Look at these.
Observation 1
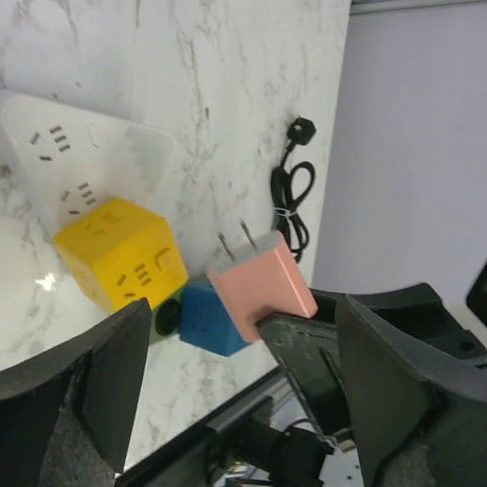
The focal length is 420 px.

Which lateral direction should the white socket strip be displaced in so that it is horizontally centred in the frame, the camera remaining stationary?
right
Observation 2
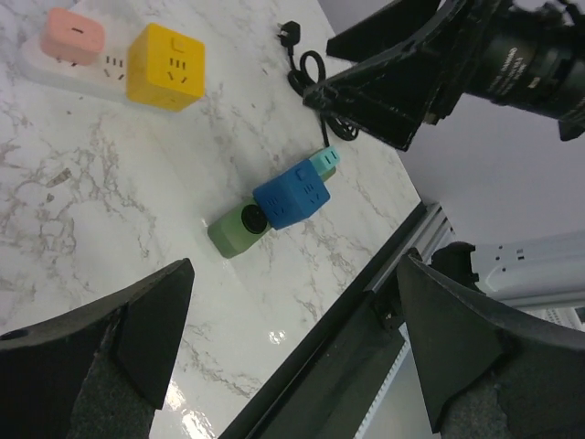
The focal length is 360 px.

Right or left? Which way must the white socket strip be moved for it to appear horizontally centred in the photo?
right
